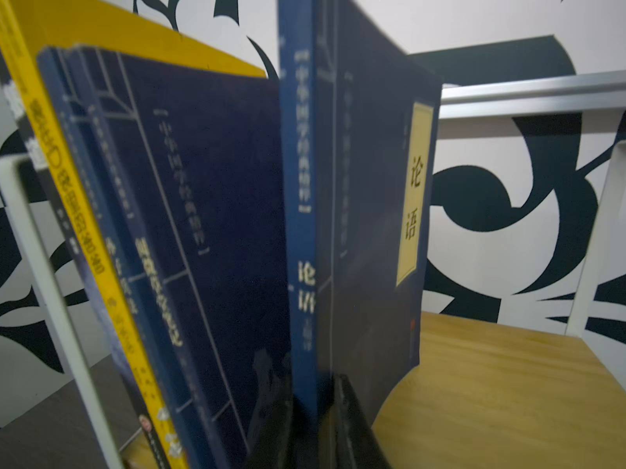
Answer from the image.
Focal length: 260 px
In the gripper's own frame, the navy book at <366, 202>'s up/down displacement from the approach line is 0.056 meters up.
To grasp the navy book at <366, 202>, the jaws have to slide right.
Only counting the approach direction, the navy book at <366, 202> is forward of the fingertip plane by 0.028 meters.
